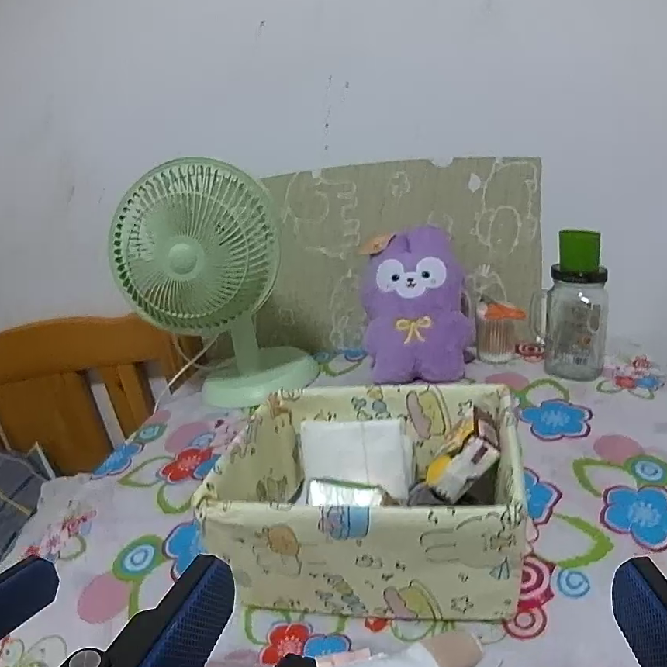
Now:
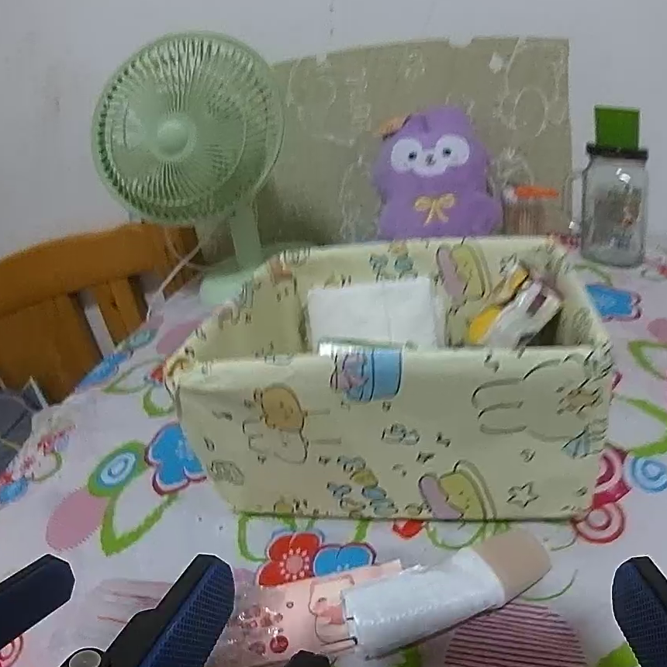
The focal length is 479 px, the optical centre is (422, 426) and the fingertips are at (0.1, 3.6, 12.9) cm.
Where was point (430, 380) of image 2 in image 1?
[389, 528]
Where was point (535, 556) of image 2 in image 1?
[469, 650]
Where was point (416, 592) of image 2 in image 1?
out of view
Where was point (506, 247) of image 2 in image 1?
[464, 392]
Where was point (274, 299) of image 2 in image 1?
[273, 431]
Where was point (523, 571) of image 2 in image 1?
[458, 662]
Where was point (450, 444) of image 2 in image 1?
[405, 568]
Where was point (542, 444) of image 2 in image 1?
[473, 570]
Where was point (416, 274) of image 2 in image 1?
[389, 415]
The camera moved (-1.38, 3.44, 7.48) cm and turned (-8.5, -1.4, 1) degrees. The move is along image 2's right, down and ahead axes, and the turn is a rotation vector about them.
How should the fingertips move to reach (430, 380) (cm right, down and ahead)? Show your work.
In image 1: (389, 528)
Lens distortion: small
With the camera's turn undone = (389, 528) rotated by (8.5, 1.4, -1) degrees = (402, 456)
Parallax in y = 456 − 380 = 76 px
Pixels from centre = 456 − 426 = 30 px
Depth = (focal length × move down − pixels from centre × move ahead) / parallax = (479 × 3.44 − 30 × 7.48) / 76 = (1647.76 − 224.4) / 76 = 1423.36 / 76 = 18.7 cm
Right of the camera = (x − centre x) × depth / focal length = (430 − 422) × 18.7 / 479 = 0.3 cm
Down from the camera = (y − centre y) × depth / focal length = (380 − 426) × 18.7 / 479 = -1.8 cm
From the fingertips = (right, down, depth) − fingertips = (0.3, -1.8, 18.7) − (0.1, 3.6, 12.9) = (0.2, -5.4, 5.8) cm
Between the fingers? no
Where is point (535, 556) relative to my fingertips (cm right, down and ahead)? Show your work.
In image 1: (469, 650)
Lens distortion: large, but it has little effect on this depth
With the camera's turn undone = (469, 650) rotated by (8.5, 1.4, -1) degrees = (481, 568)
Parallax in x = 481 − 535 = -54 px
Pixels from centre = 481 − 422 = 59 px
Depth = (focal length × move right − pixels from centre × move ahead) / parallax = (479 × (-1.38) − 59 × 7.48) / (-54) = (-661.02 − 441.32) / (-54) = -1102.34 / (-54) = 20.4 cm
Right of the camera ≈ 5.1 cm
Down from the camera ≈ 5.8 cm
From the fingertips = (right, down, depth) − fingertips = (5.1, 5.8, 20.4) − (0.1, 3.6, 12.9) = (5.0, 2.2, 7.5) cm
Between the fingers? no
